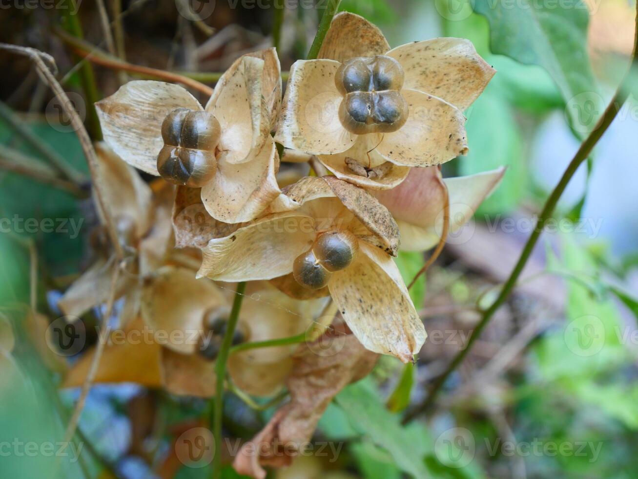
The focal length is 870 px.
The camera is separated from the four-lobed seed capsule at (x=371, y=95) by 12.8 cm.
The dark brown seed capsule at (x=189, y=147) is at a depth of 12.9 cm.
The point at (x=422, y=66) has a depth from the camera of 13.4 cm.
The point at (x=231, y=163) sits 13.2 cm from the camera.
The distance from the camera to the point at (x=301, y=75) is 12.7 cm.
